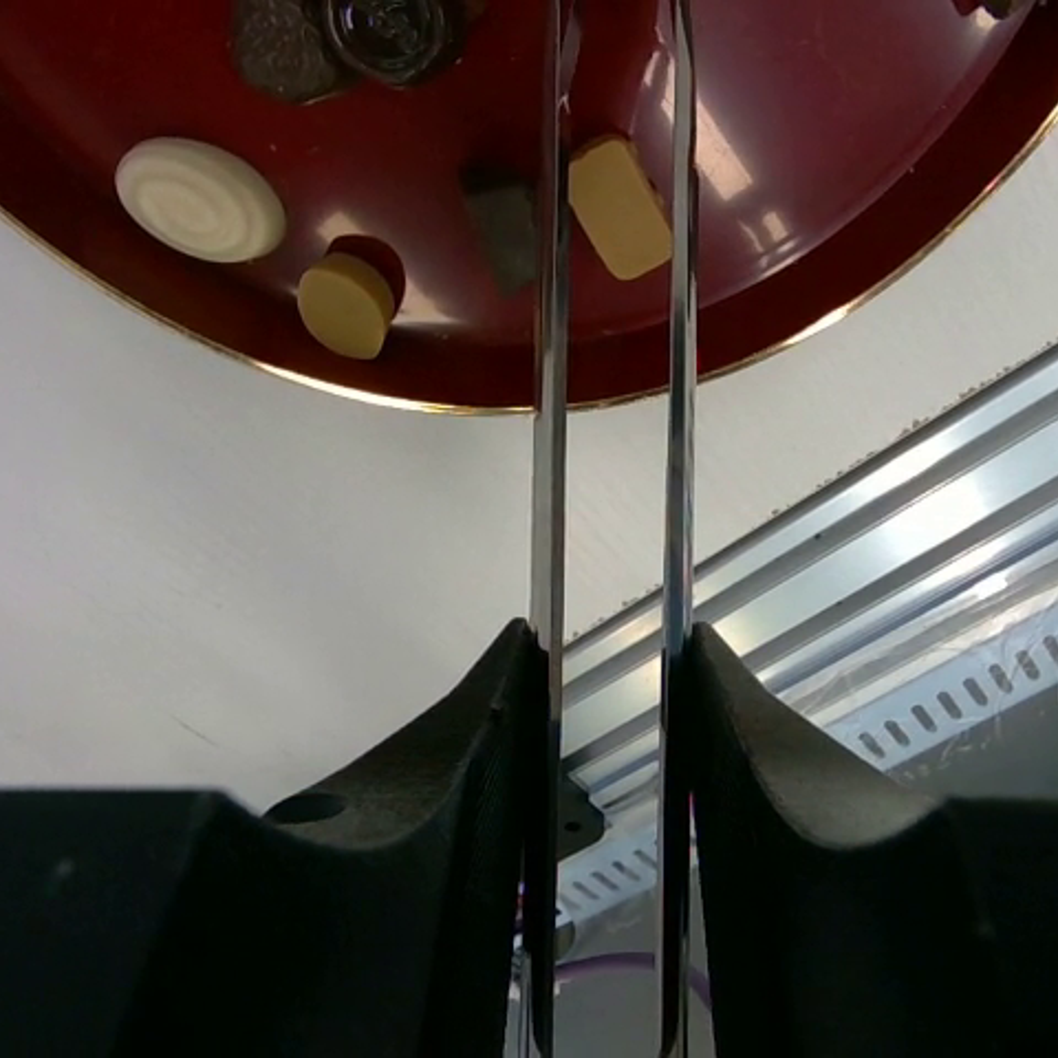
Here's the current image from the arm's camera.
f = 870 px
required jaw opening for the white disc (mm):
26
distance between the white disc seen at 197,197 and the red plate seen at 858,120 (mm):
163
